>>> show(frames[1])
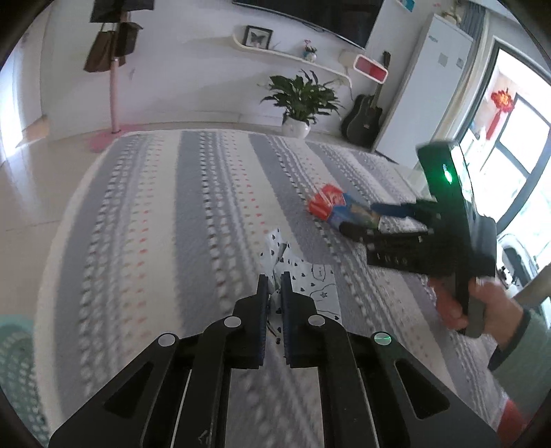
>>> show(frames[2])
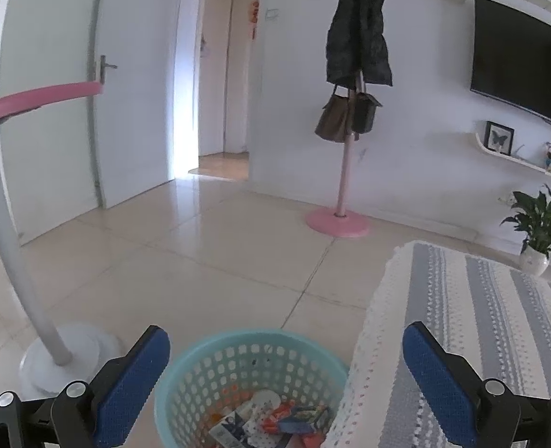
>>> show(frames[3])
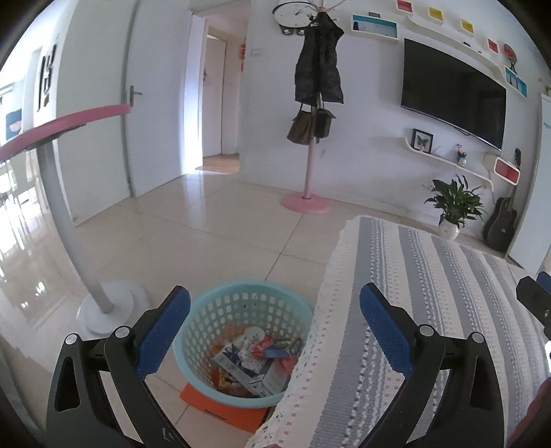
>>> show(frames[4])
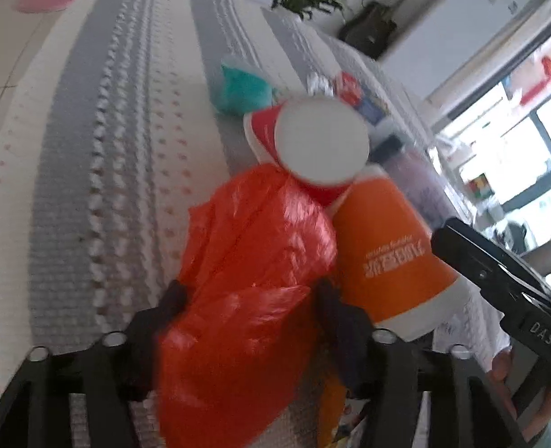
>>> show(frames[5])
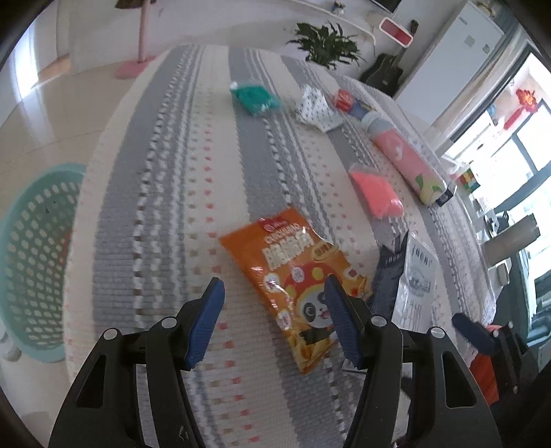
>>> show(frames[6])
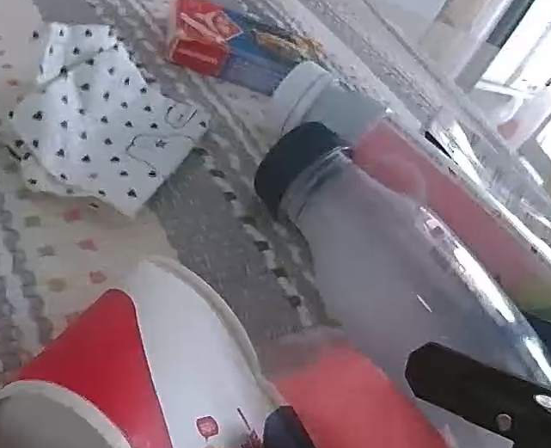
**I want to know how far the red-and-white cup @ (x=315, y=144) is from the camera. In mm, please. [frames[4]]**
about 122 millimetres

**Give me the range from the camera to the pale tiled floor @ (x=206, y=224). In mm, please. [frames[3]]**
about 1303 millimetres

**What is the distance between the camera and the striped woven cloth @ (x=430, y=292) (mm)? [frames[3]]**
about 334 millimetres

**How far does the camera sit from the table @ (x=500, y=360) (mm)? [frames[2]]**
about 280 millimetres

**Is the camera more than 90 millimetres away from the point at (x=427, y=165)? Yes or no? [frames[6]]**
yes

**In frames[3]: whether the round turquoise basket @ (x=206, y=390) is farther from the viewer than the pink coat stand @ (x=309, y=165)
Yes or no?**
no

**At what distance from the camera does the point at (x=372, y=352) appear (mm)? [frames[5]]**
about 61 millimetres

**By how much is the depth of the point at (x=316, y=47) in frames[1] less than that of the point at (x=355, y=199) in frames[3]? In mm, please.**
585 millimetres

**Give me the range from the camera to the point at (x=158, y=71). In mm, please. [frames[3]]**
about 1334 millimetres

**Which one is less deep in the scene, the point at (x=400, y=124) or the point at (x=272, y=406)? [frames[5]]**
the point at (x=272, y=406)

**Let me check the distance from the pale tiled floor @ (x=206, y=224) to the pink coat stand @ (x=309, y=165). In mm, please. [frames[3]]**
about 830 millimetres

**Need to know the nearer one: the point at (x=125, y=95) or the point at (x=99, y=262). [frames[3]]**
the point at (x=99, y=262)

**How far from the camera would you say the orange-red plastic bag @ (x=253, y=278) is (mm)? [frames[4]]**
about 94 millimetres

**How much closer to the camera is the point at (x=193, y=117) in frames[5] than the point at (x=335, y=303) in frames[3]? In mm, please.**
133 millimetres

